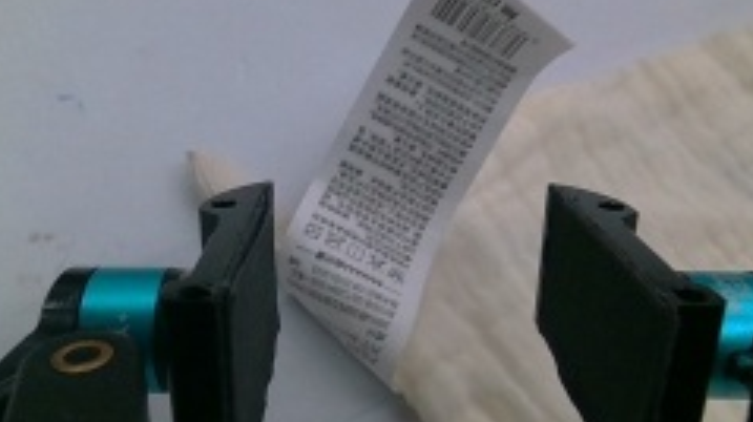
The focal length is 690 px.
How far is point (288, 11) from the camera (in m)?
0.182
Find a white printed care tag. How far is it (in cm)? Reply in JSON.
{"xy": [471, 45], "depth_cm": 13.2}
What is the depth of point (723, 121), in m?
0.190
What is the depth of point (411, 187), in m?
0.145
